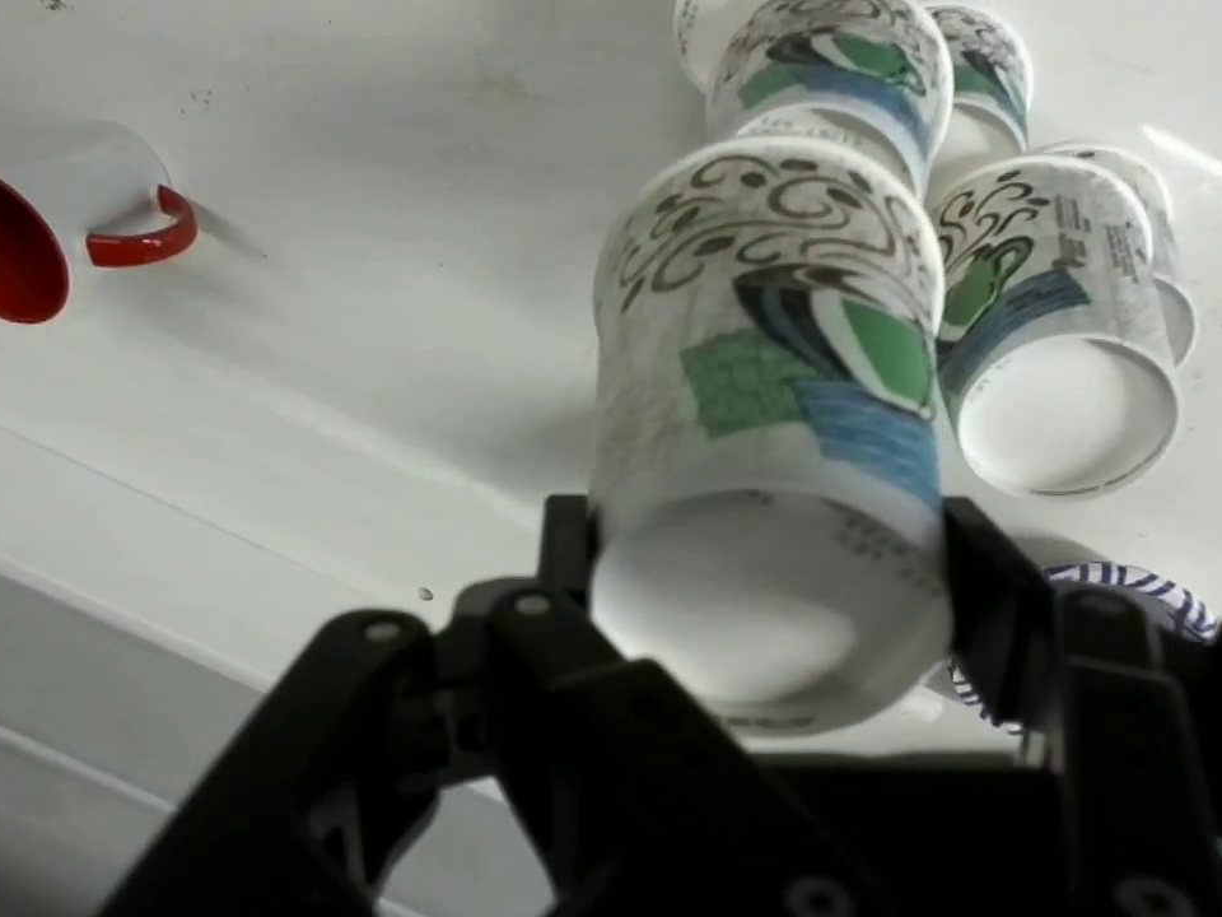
How wide should I open the fingers to get around the paper cup?
Something like 5.8 cm.
Find the distance between the paper cup and the camera.
Estimated at 14.7 cm.
How long is the paper cup, measured along its longest visible side?
12.2 cm or so.
